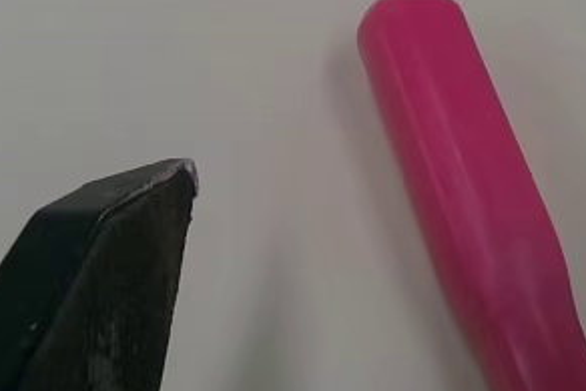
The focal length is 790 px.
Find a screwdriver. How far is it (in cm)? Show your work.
Pixel: (484, 211)
Opposite edges: (455, 314), (566, 272)
Apparent span = √((566 - 455)² + (314 - 272)²) = 119 px
Real span ≈ 2.0 cm
Distance from the camera = focal length × real span / apparent span = 790 × 2.0 / 119 = 13.3 cm
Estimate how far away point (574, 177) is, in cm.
16.0
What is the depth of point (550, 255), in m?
0.134
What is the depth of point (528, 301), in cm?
13.0
